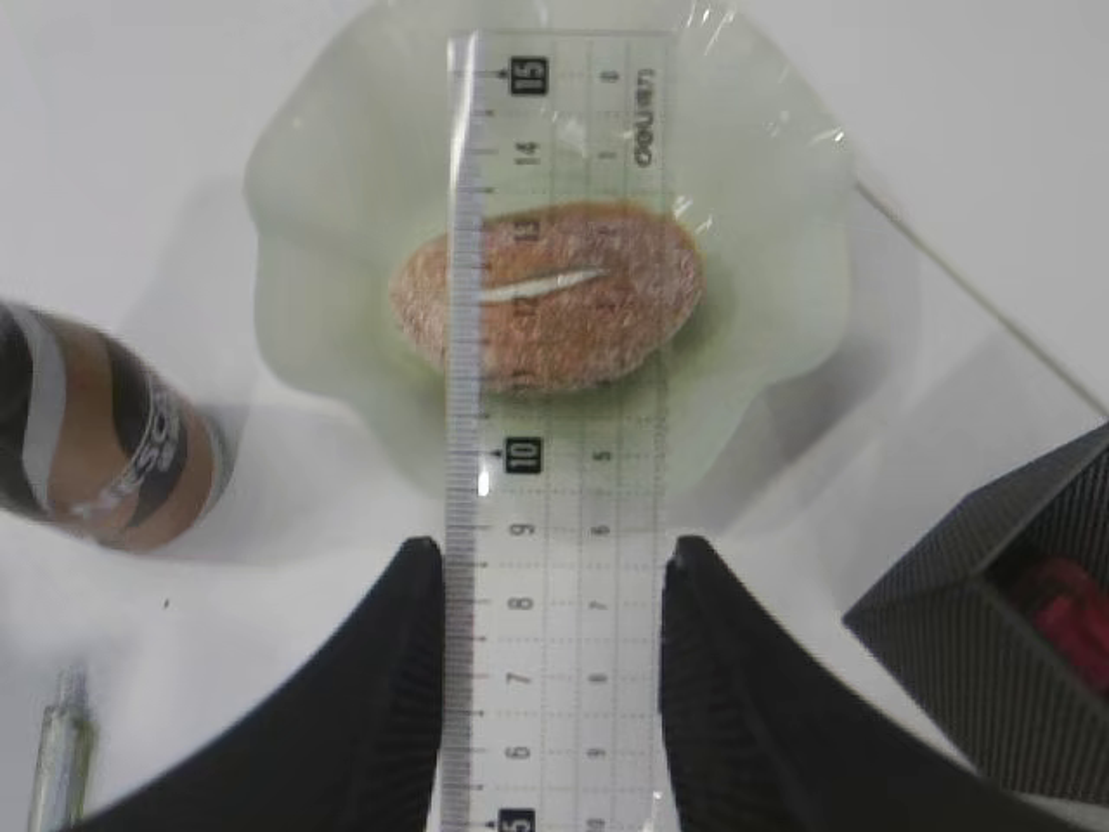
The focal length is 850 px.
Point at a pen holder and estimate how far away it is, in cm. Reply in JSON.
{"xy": [945, 624], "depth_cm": 23.8}
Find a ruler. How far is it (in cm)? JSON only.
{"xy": [557, 477], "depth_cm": 11.6}
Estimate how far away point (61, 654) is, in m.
0.304
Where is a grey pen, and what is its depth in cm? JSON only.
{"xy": [66, 720], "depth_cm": 28.9}
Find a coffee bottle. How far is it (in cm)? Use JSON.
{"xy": [110, 460], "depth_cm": 25.0}
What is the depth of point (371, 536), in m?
0.318
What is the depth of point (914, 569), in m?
0.276
